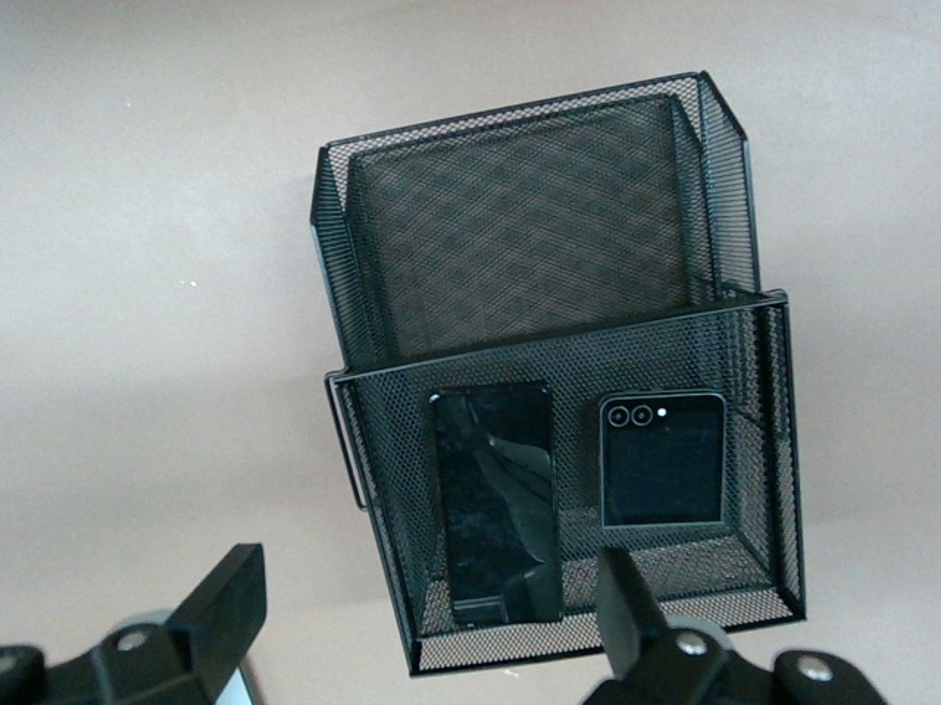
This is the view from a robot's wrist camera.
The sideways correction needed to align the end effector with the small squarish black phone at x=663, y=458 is 122 mm right.
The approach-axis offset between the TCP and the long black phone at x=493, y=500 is 170 mm.
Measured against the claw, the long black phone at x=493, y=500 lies right.
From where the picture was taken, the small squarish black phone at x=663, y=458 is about 328 mm away.
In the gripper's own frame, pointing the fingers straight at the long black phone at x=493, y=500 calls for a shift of 24 mm right and 46 mm down.
